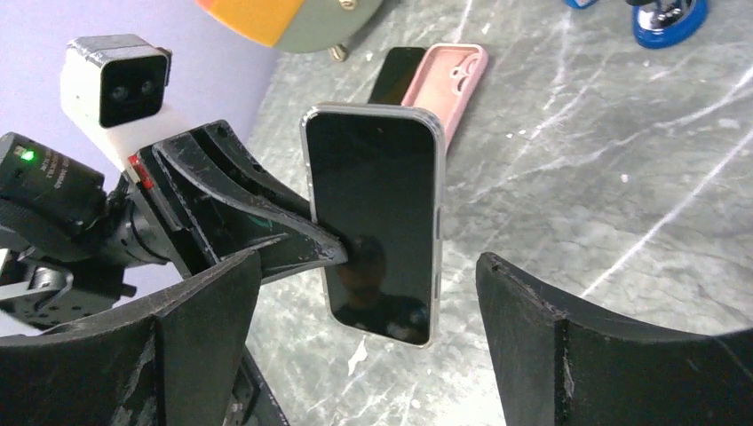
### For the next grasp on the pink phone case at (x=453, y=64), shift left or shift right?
Right

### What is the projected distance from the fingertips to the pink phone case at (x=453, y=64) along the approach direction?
About 26.3 cm

